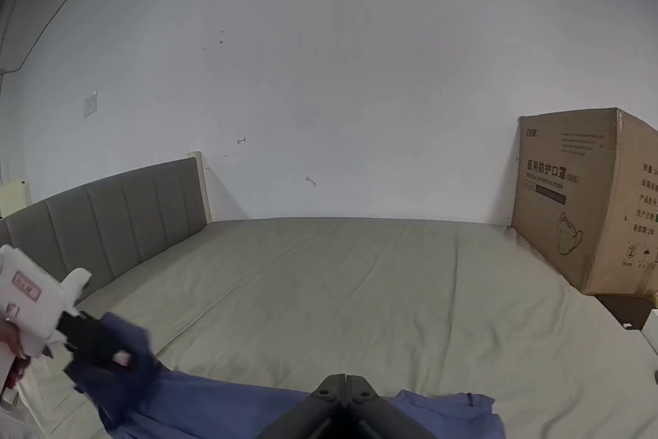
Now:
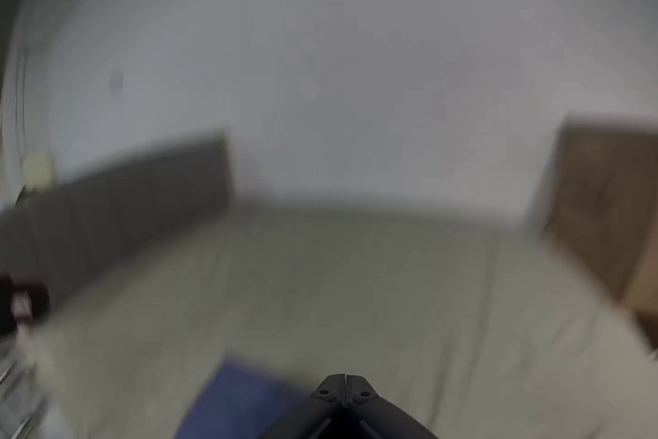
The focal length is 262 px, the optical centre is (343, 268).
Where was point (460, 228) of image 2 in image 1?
[427, 232]
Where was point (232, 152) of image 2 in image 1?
[205, 170]
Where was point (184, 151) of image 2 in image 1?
[157, 177]
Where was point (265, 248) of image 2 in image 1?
[240, 266]
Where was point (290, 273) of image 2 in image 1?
[265, 286]
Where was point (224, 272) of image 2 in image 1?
[202, 290]
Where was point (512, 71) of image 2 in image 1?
[466, 78]
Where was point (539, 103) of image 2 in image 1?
[494, 107]
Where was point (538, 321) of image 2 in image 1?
[507, 307]
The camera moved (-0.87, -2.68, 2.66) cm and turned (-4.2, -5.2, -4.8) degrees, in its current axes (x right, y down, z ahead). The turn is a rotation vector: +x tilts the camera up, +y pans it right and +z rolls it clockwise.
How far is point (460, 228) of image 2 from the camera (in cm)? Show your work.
Match in image 1: (427, 232)
Lens distortion: too large to triangulate
Depth by eye ~ 80.5 cm
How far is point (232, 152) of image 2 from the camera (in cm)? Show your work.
Match in image 1: (205, 170)
Lens distortion: too large to triangulate
Depth by eye ~ 115.2 cm
